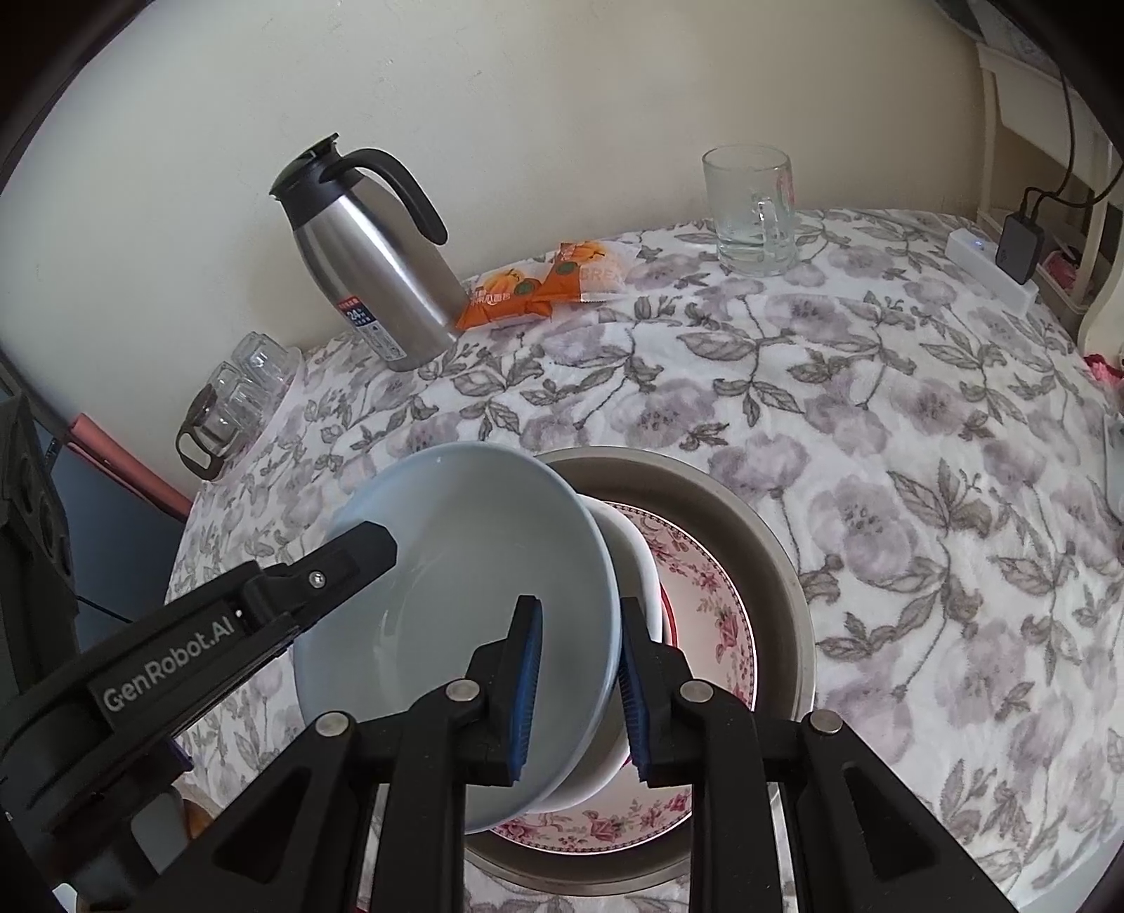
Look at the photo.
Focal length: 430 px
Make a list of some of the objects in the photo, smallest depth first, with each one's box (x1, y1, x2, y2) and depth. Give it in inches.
white bowl: [294, 442, 620, 832], 5.5 in
white bowl: [533, 496, 663, 813], 5.6 in
metal basin: [466, 447, 815, 895], 7.0 in
floral plate: [495, 503, 756, 854], 7.7 in
clear glass mug: [702, 145, 797, 275], 10.5 in
orange snack package: [457, 241, 639, 331], 14.4 in
small drinking glass: [232, 332, 299, 405], 21.1 in

